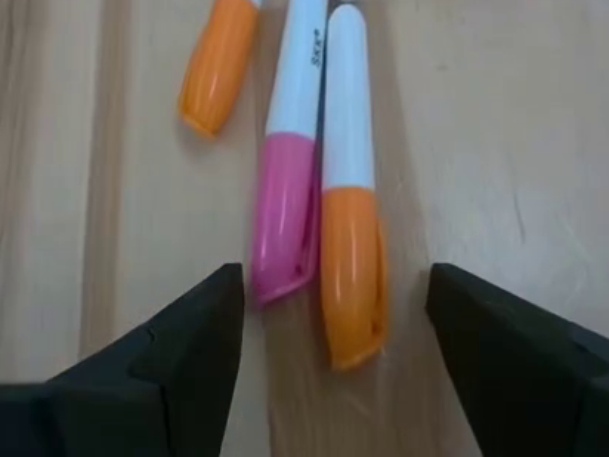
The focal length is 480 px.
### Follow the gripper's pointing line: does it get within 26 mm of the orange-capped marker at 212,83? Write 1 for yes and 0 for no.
0

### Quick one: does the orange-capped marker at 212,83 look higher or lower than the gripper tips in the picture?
higher

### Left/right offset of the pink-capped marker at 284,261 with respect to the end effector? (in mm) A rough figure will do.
12 mm to the left

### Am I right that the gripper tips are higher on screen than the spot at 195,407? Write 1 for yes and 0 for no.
1

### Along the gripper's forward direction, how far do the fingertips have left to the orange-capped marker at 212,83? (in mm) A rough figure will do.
21 mm

